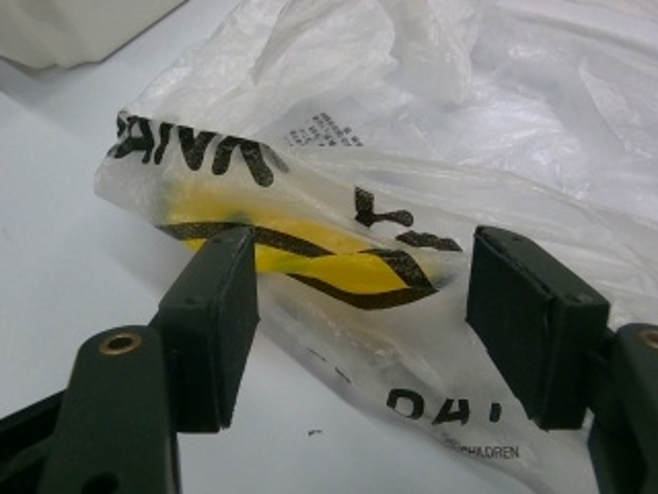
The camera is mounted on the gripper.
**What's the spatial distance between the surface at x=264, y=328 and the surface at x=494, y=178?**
10.1 cm

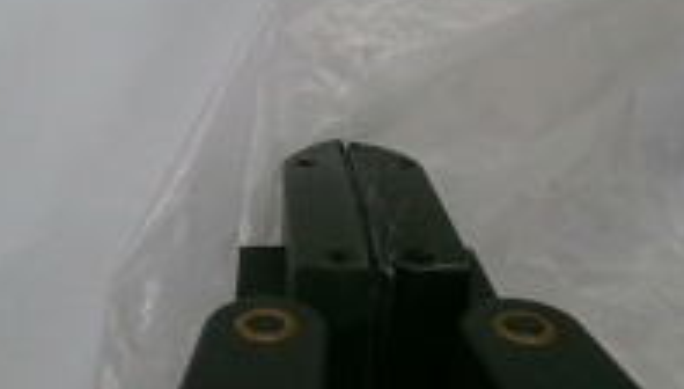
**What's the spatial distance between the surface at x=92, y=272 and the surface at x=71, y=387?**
1.6 cm

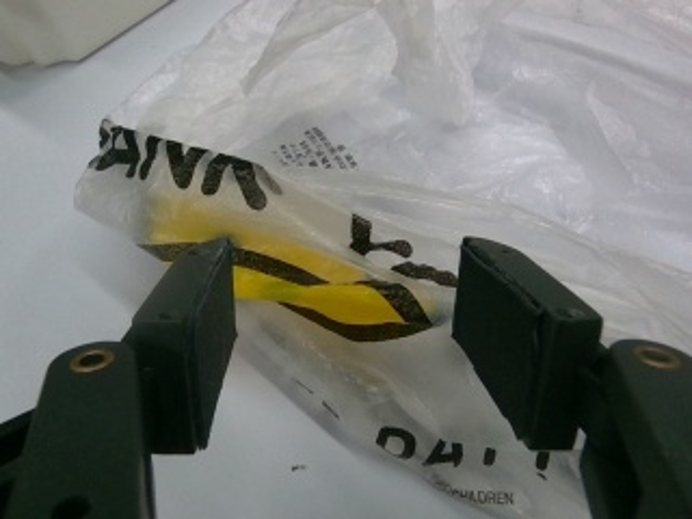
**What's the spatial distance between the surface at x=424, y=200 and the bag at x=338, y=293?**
3.8 cm

